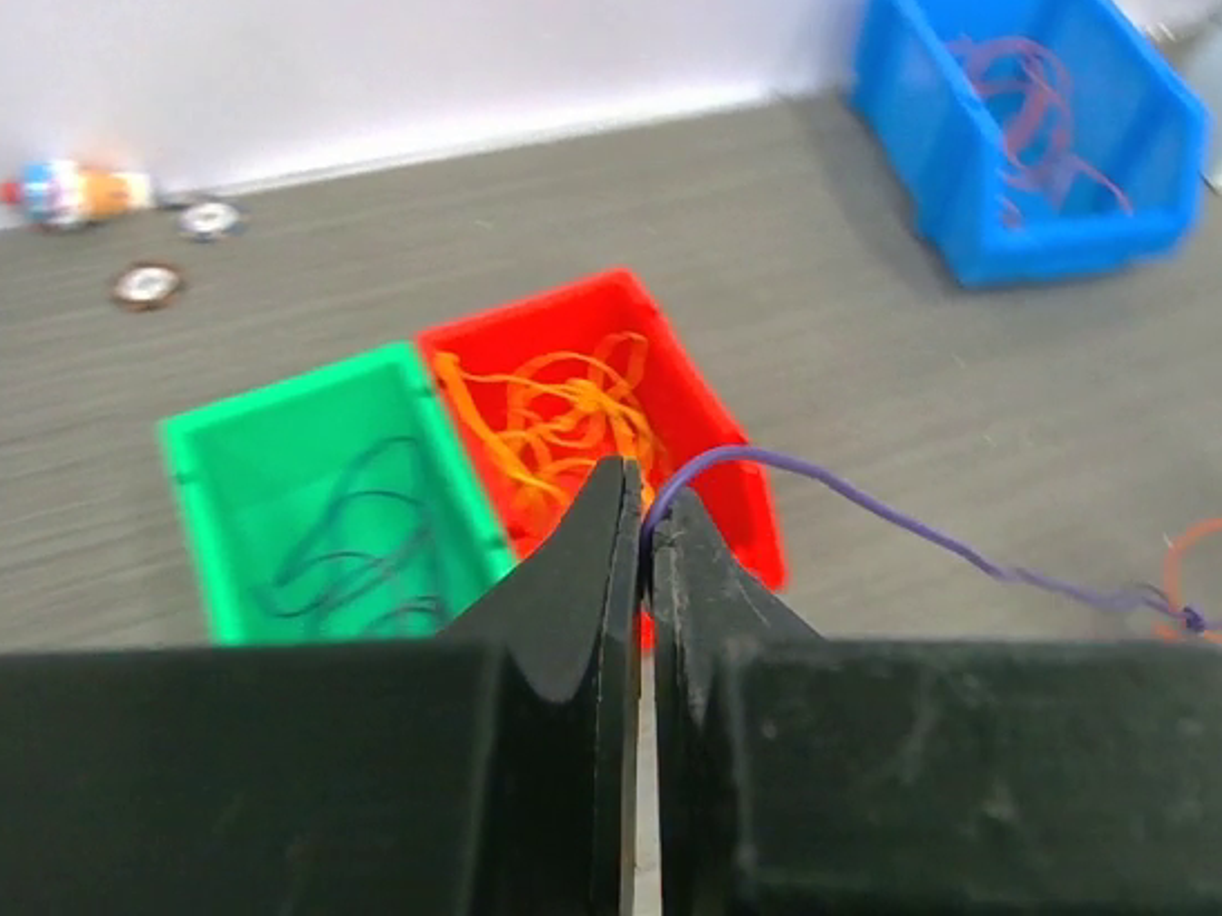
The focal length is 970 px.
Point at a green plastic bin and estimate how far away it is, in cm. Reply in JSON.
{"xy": [349, 546], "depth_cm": 49.1}
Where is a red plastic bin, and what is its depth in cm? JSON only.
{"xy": [599, 307], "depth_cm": 51.9}
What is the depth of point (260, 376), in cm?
55.5
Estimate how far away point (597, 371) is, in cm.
53.7
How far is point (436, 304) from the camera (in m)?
0.596
